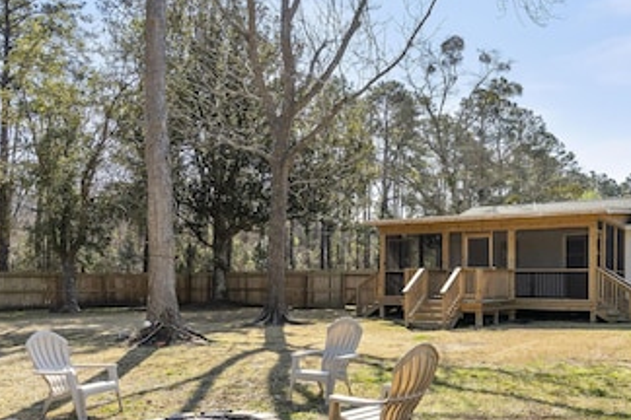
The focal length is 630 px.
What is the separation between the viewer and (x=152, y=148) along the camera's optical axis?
1259 cm

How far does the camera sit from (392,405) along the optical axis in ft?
14.7

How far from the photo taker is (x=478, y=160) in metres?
32.5

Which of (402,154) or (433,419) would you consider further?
(402,154)

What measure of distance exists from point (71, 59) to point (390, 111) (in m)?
16.5

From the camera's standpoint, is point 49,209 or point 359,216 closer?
point 49,209

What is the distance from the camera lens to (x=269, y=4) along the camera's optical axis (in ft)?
71.2

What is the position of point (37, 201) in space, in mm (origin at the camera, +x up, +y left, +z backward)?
(187, 8899, -22154)

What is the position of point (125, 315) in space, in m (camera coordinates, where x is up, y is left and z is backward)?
(-3.39, 5.85, -20.58)

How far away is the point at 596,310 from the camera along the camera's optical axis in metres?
14.6

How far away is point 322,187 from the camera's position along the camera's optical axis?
24716mm

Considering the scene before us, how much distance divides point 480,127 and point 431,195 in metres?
4.76

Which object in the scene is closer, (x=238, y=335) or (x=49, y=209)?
(x=238, y=335)

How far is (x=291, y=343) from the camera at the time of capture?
12.2 metres

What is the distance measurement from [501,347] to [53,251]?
55.0ft

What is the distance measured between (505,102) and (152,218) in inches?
1051

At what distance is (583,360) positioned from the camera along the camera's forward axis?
882 cm

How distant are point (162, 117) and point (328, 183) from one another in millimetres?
12414

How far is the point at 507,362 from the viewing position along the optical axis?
8903mm

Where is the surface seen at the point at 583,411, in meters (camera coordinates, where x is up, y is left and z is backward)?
(-2.03, -2.70, -5.92)

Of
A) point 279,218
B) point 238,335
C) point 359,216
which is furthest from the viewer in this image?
point 359,216

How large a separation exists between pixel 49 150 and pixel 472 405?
60.5 ft

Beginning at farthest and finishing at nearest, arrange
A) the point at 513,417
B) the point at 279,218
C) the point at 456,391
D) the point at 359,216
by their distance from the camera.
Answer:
the point at 359,216 > the point at 279,218 > the point at 456,391 > the point at 513,417
